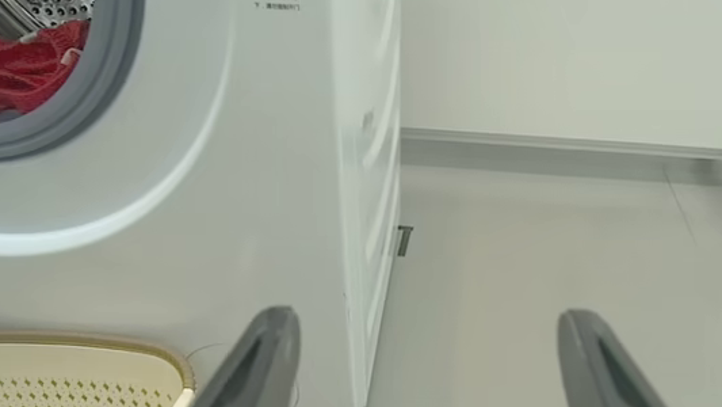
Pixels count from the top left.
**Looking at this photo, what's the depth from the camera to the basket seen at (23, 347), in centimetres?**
It's roughly 57.8 cm from the lens.

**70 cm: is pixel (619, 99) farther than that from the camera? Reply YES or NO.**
YES.

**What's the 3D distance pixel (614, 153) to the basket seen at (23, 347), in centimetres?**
100.2 cm

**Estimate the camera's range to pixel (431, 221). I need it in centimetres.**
That's 104.7 cm.

